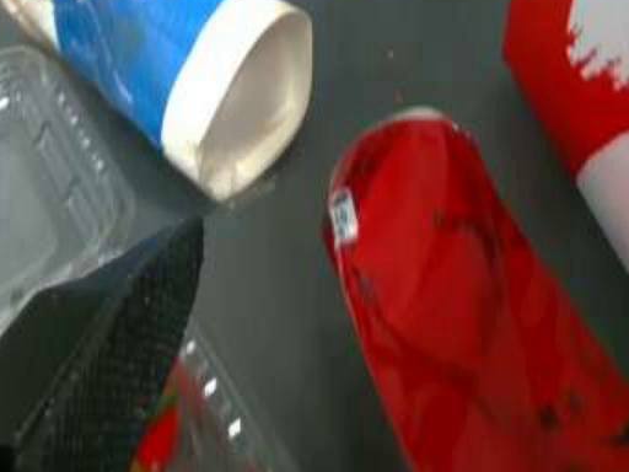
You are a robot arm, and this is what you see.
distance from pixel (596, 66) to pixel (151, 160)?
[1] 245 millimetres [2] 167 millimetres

2

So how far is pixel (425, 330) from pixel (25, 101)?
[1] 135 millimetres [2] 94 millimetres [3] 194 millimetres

3

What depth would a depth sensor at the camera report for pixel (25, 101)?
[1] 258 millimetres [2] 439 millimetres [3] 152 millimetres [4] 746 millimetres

1

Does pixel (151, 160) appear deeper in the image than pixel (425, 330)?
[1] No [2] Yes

2

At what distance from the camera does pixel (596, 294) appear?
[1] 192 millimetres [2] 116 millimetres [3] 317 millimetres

1

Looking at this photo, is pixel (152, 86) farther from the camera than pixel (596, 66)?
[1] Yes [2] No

1

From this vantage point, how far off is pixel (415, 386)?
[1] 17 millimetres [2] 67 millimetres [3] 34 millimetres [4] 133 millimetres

4

